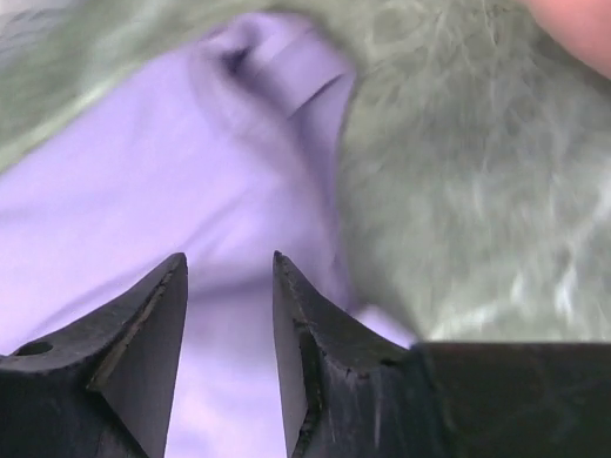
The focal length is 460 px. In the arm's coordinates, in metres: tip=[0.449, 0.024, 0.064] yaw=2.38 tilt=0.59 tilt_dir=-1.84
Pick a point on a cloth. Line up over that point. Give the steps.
Cloth: pixel (205, 160)
Going straight down, the gripper lands at: (269, 211)
Error right in the picture: about -0.029 m
Error up in the picture: about 0.020 m
Picture right, in the arm's axes = (cos(yaw), sin(yaw)) = (cos(2.38), sin(2.38)) = (-0.724, 0.690)
Picture up, in the arm's axes = (-sin(yaw), cos(yaw)) = (-0.690, -0.724)
Move = error right * picture right + error up * picture up = -0.029 * (-0.724, 0.690) + 0.020 * (-0.690, -0.724) = (0.007, -0.034) m
Target = tip + move = (0.449, 0.024) + (0.007, -0.034) = (0.456, -0.010) m
Distance to move = sqrt(0.007^2 + (-0.034)^2) = 0.035 m
Lined up already (within 0.02 m)? 0.035 >= 0.02, so no
